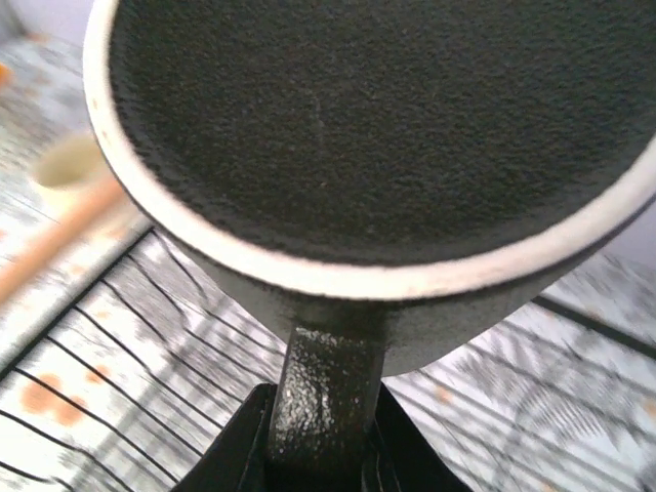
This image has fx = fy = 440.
estimated depth of pixel x=118, y=142 ... 0.051 m.
camera range gap pixel x=44, y=43 over pixel x=19, y=197 ... 0.227 m.
pixel x=414, y=395 depth value ... 0.406 m.
